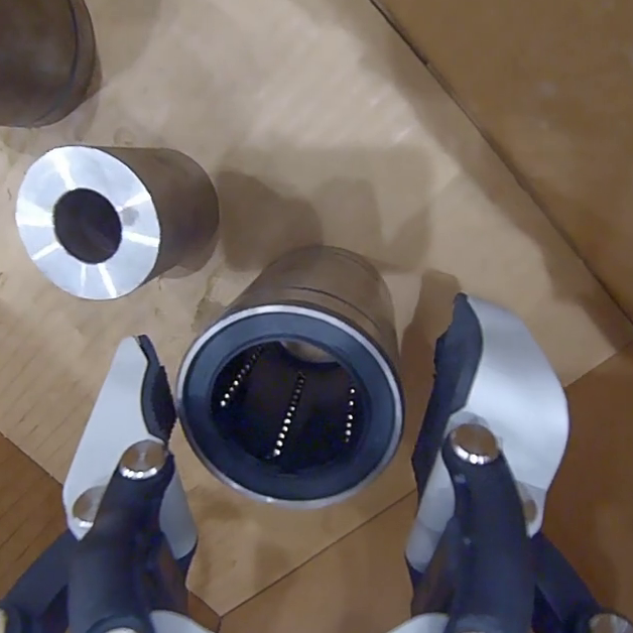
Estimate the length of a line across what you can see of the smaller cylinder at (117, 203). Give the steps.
True span: about 3.6 cm
Edges: (113, 297), (120, 148)
Span in pixels = sqrt((120 - 113)^2 + (297 - 148)^2) = 149 px
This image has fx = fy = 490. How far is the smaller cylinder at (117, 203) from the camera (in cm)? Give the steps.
Distance from the camera = focal length * true span / span in pixels = 490 * 3.6 / 149 = 11.8 cm
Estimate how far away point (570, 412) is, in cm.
15.7
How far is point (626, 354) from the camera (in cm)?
15.7
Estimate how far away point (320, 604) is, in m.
0.18
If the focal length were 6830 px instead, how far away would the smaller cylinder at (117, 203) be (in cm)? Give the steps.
Distance from the camera = focal length * true span / span in pixels = 6830 * 3.6 / 149 = 165.0 cm
